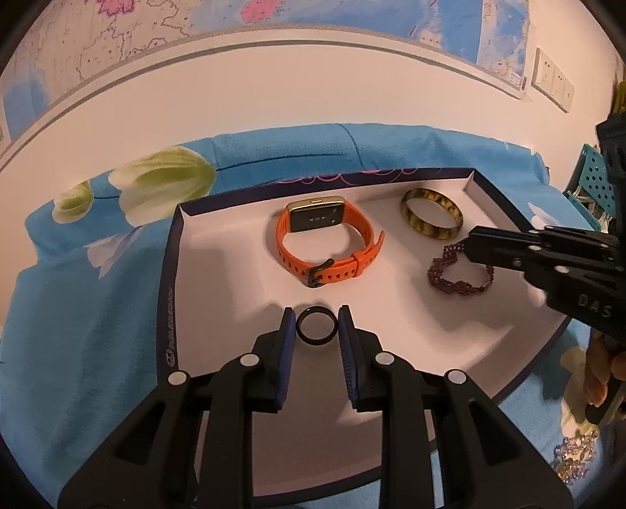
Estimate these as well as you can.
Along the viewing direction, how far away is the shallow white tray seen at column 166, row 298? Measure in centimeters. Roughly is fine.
I'd say 11 cm.

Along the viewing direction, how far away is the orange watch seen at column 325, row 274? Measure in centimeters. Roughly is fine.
I'd say 14 cm.

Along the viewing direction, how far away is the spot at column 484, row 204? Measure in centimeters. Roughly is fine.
I'd say 21 cm.

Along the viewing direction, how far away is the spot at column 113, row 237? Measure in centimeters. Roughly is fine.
I'd say 17 cm.

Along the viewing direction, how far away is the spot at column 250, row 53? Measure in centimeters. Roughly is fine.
I'd say 16 cm.

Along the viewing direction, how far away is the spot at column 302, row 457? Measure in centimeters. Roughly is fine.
I'd say 8 cm.

